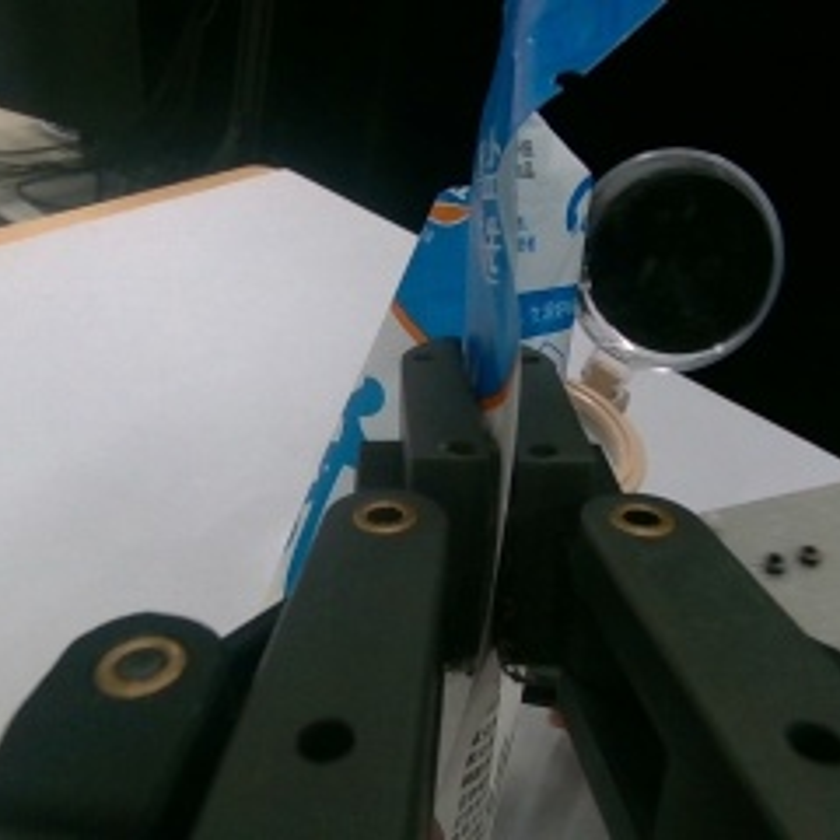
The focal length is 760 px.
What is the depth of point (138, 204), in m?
0.530
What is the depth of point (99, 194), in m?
1.875
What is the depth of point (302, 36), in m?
1.421
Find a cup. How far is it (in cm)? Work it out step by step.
Position in the image: (680, 257)
Opposite edges: (680, 148), (680, 369)
Span in pixels = 369 - 148 = 221 px
Real span: about 7.9 cm
Distance from the camera = focal length * real span / span in pixels = 760 * 7.9 / 221 = 27.2 cm
